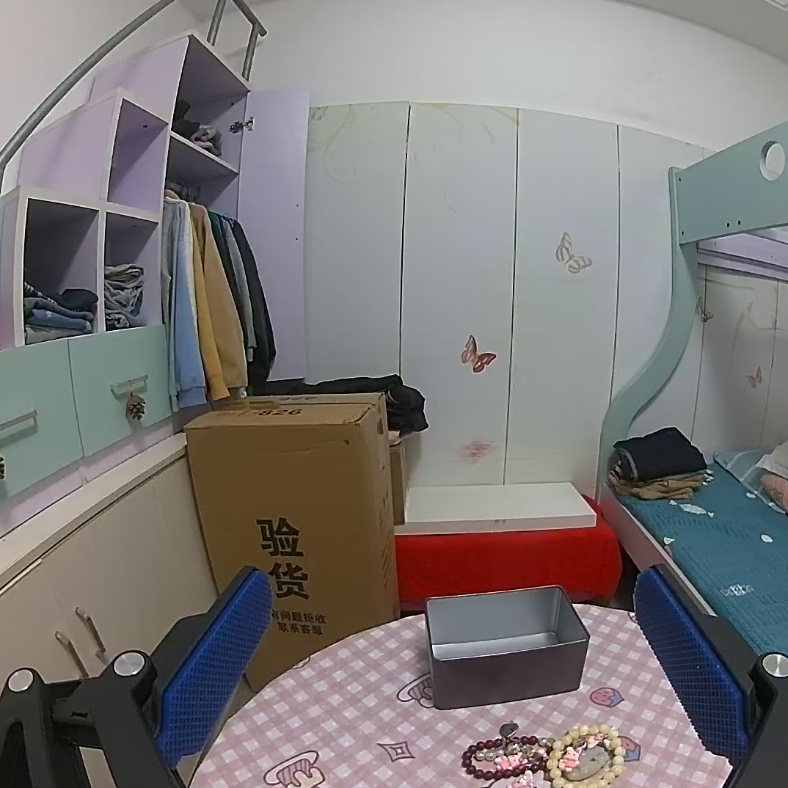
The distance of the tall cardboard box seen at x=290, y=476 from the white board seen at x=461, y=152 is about one hundred twenty-eight centimetres.
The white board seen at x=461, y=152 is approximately thirty-nine centimetres in width.
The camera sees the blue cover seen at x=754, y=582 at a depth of ninety-six centimetres.
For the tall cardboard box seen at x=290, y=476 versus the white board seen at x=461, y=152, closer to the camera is the tall cardboard box.
